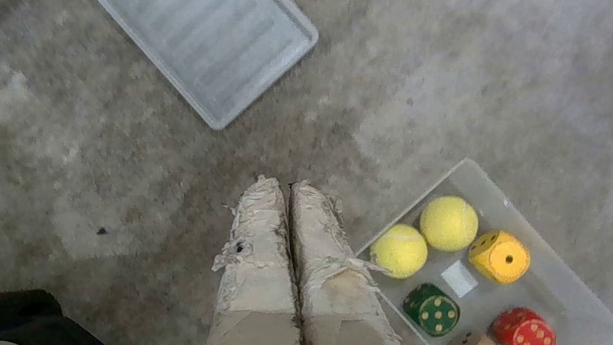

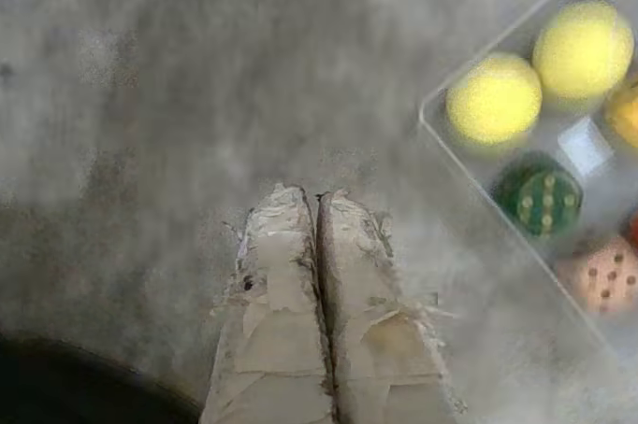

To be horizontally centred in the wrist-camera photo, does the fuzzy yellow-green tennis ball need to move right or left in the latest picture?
Left.
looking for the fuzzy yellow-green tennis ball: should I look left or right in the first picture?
Right.
